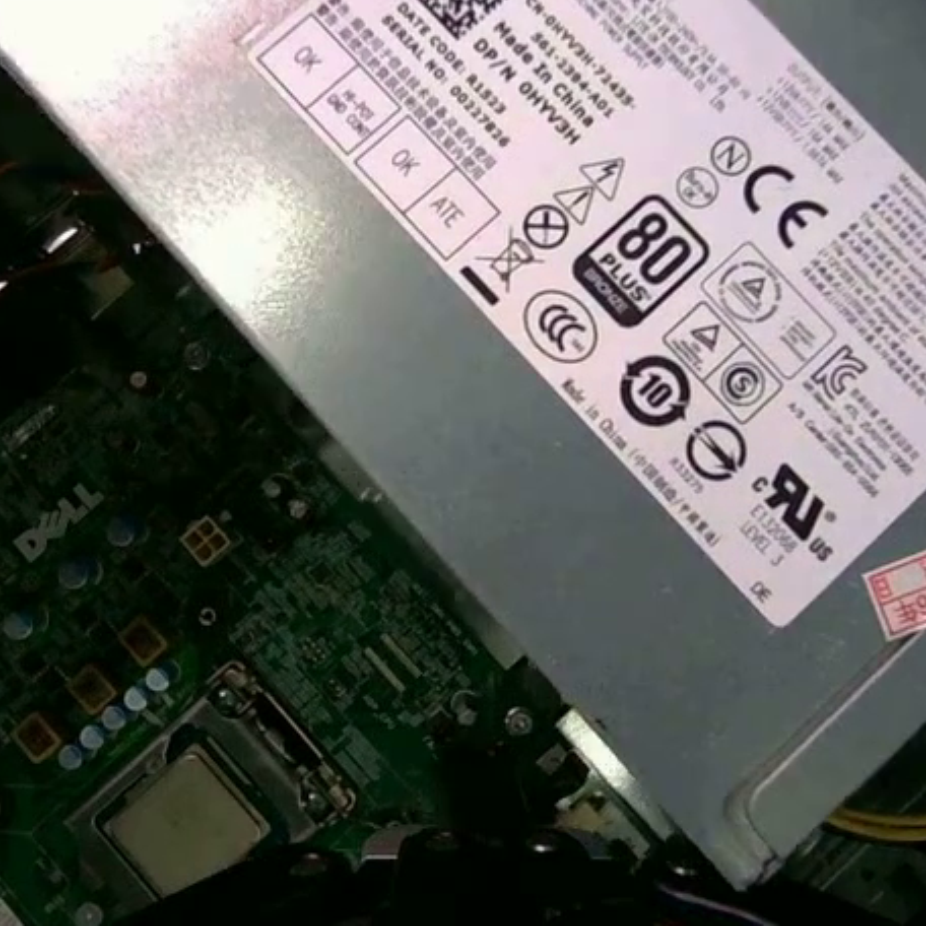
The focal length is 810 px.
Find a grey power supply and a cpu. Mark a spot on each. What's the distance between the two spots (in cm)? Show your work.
Grey power supply: pixel (628, 258), depth ≈ 8.0 cm
Cpu: pixel (185, 821), depth ≈ 20.6 cm
Offset across the image ≈ 14.2 cm
Depth offset = 20.6 − 8.0 = 12.6 cm
Straight-line distance = √(offset across the image² + depth offset²) = √(14.2² + 12.6²) = 19.0 cm
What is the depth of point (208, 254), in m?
0.080
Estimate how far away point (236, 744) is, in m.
0.210
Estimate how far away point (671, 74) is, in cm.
8.1
